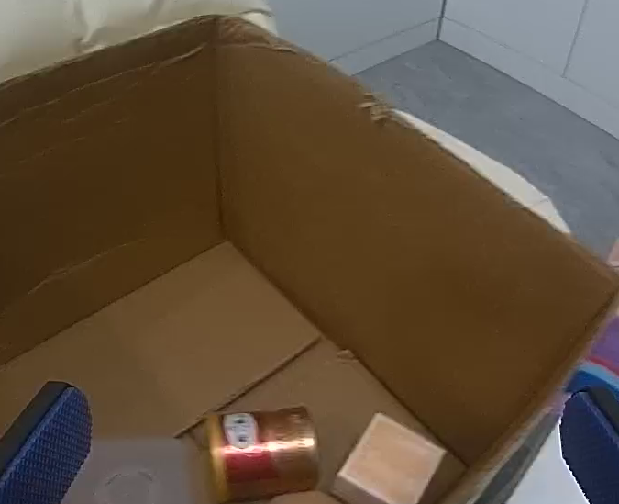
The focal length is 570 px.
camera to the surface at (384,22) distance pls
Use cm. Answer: 141.7cm.
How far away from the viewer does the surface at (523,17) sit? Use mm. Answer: 1370mm.
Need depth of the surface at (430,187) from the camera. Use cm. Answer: 27.4cm.
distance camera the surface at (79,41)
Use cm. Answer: 45.0cm.
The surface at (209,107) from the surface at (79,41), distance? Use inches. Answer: 6.7in.
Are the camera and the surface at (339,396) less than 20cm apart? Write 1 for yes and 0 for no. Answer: 0
